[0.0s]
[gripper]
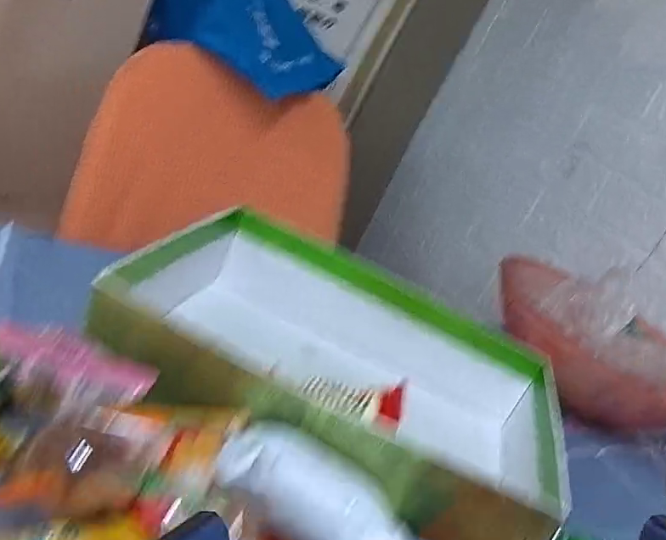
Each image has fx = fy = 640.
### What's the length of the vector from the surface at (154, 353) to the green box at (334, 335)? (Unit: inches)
About 8.2 inches.

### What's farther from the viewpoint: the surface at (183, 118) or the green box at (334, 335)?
The surface at (183, 118).

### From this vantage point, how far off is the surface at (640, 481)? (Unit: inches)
About 19.4 inches.

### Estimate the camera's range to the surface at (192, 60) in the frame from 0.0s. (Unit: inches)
About 27.8 inches.

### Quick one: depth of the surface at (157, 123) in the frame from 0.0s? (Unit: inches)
About 27.5 inches.

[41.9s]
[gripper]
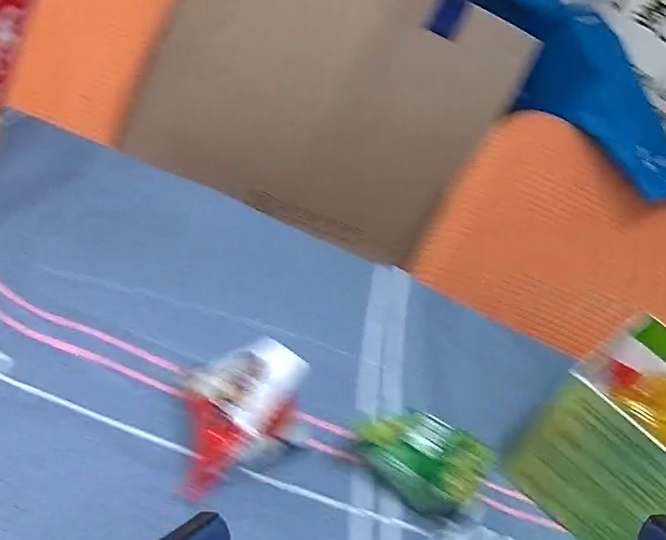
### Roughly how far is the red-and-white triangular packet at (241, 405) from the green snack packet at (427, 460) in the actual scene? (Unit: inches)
About 3.2 inches.

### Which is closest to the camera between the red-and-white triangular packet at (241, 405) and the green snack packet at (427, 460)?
The red-and-white triangular packet.

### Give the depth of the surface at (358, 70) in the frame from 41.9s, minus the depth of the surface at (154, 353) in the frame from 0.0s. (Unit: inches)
15.6 inches.

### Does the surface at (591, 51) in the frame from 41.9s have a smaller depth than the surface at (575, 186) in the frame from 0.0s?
Yep.

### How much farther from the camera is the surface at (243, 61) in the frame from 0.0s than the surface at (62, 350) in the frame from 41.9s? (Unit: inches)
18.5 inches.

